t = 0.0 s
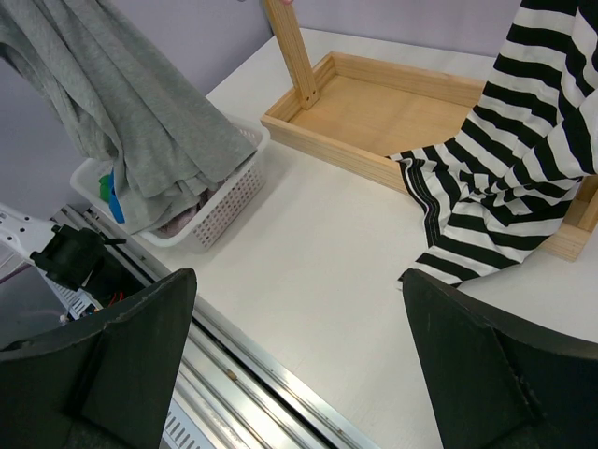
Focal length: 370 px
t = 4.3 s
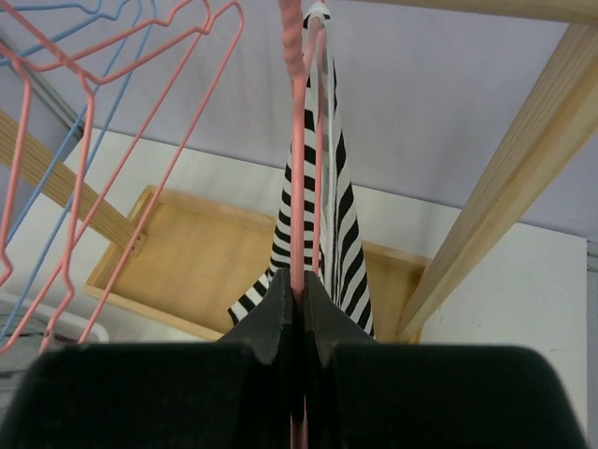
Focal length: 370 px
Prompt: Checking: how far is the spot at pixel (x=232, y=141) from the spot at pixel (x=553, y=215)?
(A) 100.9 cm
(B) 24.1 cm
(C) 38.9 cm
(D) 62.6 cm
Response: D

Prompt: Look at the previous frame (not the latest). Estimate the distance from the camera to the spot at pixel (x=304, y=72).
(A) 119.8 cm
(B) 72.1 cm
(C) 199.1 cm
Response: B

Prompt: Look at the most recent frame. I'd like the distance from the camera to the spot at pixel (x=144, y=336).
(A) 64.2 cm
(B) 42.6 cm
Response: A

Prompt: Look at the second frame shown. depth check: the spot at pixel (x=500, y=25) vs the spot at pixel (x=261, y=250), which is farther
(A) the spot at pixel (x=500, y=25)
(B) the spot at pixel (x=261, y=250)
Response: B

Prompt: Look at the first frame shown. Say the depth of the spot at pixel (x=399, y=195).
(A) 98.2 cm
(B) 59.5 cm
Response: B

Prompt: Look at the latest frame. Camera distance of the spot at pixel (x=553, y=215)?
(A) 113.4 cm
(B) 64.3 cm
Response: B

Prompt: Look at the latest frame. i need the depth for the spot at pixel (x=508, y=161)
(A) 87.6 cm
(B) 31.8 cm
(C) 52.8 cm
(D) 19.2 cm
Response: D

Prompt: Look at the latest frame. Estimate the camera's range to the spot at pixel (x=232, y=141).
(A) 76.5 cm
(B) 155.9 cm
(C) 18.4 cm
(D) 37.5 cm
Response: A

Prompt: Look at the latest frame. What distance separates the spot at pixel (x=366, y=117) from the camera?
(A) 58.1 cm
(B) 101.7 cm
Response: A

